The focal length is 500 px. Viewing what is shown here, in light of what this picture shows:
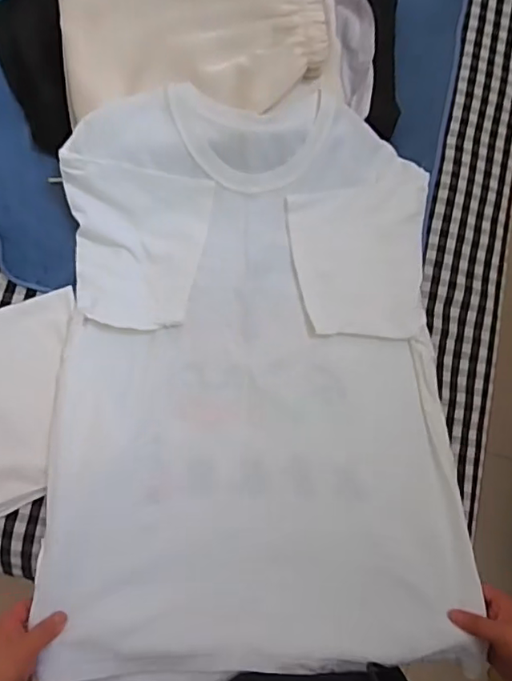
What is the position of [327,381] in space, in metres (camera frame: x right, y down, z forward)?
(0.083, 0.053, 0.588)

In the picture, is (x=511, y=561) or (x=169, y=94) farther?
(x=511, y=561)

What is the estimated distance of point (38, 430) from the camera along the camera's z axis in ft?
1.802

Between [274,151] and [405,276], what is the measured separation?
0.218 metres

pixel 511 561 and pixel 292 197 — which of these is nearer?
pixel 292 197

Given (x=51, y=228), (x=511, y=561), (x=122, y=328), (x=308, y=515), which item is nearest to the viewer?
(x=308, y=515)

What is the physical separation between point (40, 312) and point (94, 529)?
0.886ft

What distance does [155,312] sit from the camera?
608mm

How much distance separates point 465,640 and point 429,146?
23.97 inches

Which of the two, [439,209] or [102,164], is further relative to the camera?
[439,209]

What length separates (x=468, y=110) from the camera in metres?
0.767

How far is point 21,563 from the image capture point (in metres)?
0.541

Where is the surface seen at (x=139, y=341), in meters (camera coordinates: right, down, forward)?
(-0.135, 0.007, 0.590)

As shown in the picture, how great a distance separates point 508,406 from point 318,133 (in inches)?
48.94

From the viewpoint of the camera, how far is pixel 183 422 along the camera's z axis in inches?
21.96

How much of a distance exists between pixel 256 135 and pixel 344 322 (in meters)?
0.238

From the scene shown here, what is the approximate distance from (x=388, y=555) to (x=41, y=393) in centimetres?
42.6

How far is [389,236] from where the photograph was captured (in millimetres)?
669

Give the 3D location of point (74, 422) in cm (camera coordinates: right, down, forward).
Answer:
(-19.9, 9.5, 54.3)

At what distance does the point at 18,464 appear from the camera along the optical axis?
1.761ft

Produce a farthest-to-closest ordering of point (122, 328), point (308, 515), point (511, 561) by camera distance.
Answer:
1. point (511, 561)
2. point (122, 328)
3. point (308, 515)

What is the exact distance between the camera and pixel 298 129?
0.643m

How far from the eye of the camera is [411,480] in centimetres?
54.4
